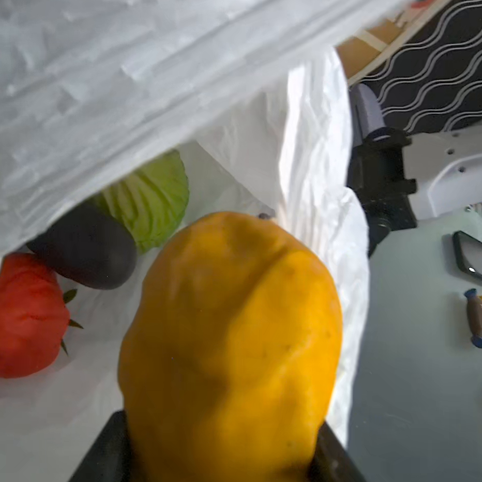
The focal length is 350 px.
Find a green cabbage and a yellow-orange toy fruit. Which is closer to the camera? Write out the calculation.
Green cabbage: at (152, 201), depth ~ 25.9 cm
Yellow-orange toy fruit: at (232, 352), depth ~ 7.2 cm
Depths: 7.2 < 25.9
Closer to the camera: yellow-orange toy fruit
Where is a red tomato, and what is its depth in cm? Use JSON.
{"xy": [12, 320], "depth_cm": 19.7}
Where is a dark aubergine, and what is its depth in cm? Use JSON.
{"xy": [87, 253], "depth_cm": 21.1}
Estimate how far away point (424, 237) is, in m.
0.610
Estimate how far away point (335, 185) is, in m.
0.117
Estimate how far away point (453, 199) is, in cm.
30.0
